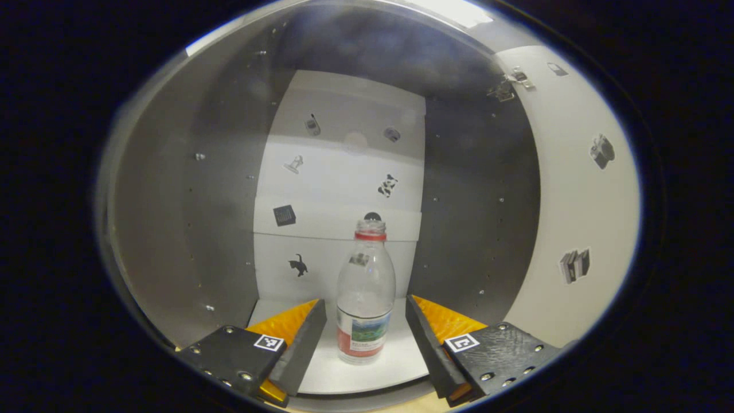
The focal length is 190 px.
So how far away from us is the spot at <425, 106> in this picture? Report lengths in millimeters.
434mm
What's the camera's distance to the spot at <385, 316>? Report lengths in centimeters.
16.3cm
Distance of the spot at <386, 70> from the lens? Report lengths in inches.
12.4in
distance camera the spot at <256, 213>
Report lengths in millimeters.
313mm
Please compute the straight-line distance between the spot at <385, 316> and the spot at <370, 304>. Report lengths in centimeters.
3.0cm
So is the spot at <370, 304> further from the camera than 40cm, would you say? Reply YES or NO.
NO
